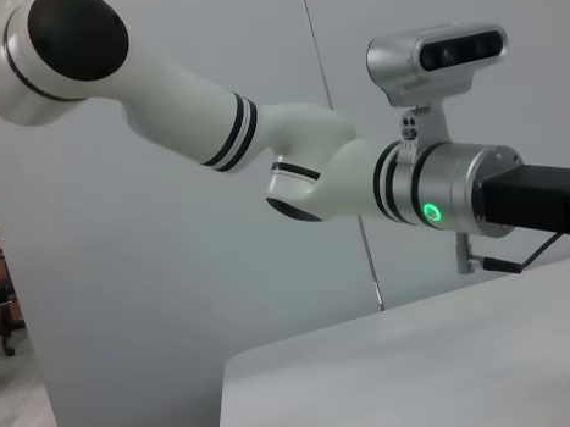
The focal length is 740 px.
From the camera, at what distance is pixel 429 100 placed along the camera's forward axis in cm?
45.0

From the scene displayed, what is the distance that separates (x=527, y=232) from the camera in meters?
0.881

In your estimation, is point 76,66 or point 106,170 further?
point 106,170

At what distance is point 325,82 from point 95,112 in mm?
257

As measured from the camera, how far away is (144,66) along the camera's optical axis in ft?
1.499

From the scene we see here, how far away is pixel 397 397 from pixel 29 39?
0.394 m

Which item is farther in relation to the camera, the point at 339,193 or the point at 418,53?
the point at 339,193

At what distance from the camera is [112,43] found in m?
0.430

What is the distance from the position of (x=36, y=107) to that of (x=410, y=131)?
22.8cm

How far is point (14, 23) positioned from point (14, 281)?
1.562 feet

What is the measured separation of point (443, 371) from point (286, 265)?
269mm

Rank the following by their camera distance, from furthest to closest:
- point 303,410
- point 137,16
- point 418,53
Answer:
point 137,16, point 303,410, point 418,53

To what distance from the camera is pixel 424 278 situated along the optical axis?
0.878 meters

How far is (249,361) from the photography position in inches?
32.03

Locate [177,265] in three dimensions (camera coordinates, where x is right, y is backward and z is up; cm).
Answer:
(-12.1, -84.9, -5.9)

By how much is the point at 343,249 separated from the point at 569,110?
0.316 meters

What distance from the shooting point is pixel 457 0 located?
0.837 meters

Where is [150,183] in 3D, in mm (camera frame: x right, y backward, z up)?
(-150, -836, 34)

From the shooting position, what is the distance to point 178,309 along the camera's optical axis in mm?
856

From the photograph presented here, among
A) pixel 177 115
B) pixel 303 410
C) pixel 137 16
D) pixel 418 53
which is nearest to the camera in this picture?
pixel 418 53

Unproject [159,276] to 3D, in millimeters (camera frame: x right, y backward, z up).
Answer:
(-142, -850, -71)

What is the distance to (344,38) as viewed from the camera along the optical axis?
836 millimetres

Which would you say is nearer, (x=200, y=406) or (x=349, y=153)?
(x=349, y=153)
